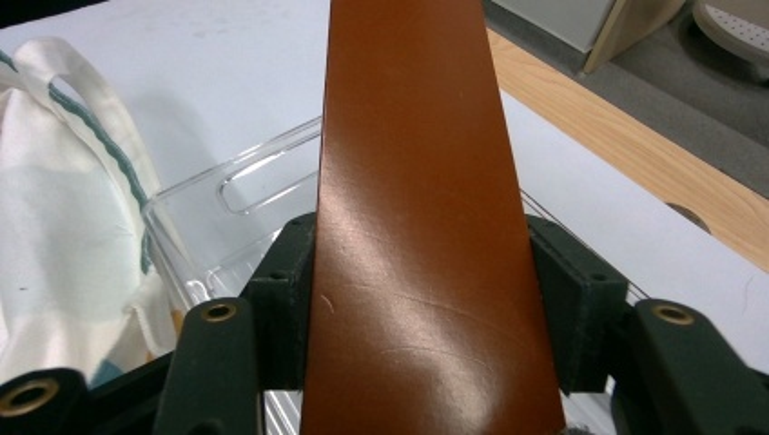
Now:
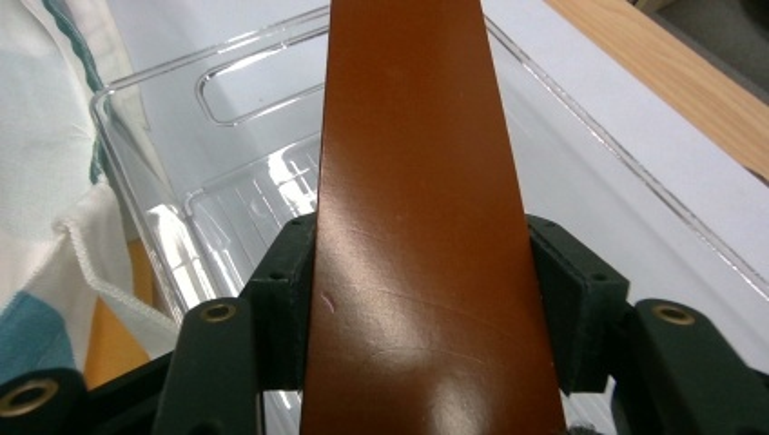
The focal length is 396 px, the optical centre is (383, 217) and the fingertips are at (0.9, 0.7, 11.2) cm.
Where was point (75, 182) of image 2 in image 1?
[120, 270]
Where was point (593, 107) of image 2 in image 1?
[539, 170]
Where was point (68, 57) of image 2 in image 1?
[110, 170]
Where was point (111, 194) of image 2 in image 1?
[160, 280]
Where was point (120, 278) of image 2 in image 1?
[169, 344]
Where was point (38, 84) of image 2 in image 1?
[88, 194]
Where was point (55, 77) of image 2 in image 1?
[99, 186]
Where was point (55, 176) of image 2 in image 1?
[105, 268]
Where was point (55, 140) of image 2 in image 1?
[103, 238]
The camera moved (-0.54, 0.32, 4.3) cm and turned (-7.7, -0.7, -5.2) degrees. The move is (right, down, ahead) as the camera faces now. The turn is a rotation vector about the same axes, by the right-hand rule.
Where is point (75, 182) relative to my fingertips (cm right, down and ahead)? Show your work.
In image 1: (120, 270)
Lens distortion: small
Corrected for the turn = (120, 270) rotated by (7.7, 0.7, 5.2) degrees = (127, 193)
Parallax in x = 127 - 75 = 52 px
Pixels from centre = 127 - 383 = -256 px
Depth = (focal length · move right - pixels from centre · move ahead) / parallax = (396 · (-0.54) - (-256) · 4.3) / 52 = (-213.84 - (-1100.8)) / 52 = 886.96 / 52 = 17.1 cm
Right of the camera ≈ -13.5 cm
Down from the camera ≈ -1.5 cm
From the fingertips = (right, down, depth) - fingertips = (-13.5, -1.5, 17.1) - (0.9, 0.7, 11.2) = (-14.4, -2.2, 5.9) cm
If I closed now, would that point be between the fingertips? no
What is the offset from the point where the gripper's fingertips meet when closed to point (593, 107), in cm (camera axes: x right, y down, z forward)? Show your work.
In image 1: (539, 170)
Lens distortion: small
Corrected for the turn = (539, 170) rotated by (7.7, 0.7, 5.2) degrees = (554, 130)
Parallax in x = 554 - 593 = -39 px
Pixels from centre = 554 - 383 = 171 px
Depth = (focal length · move right - pixels from centre · move ahead) / parallax = (396 · (-0.54) - 171 · 4.3) / (-39) = (-213.84 - 735.3) / (-39) = -949.14 / (-39) = 24.3 cm
Right of the camera = (x - centre x) · depth / focal length = (593 - 383) · 24.3 / 396 = 12.9 cm
Down from the camera = (y - centre y) · depth / focal length = (107 - 217) · 24.3 / 396 = -6.8 cm
From the fingertips = (right, down, depth) - fingertips = (12.9, -6.8, 24.3) - (0.9, 0.7, 11.2) = (12.0, -7.5, 13.1) cm
If I closed now, would that point be between the fingertips? no
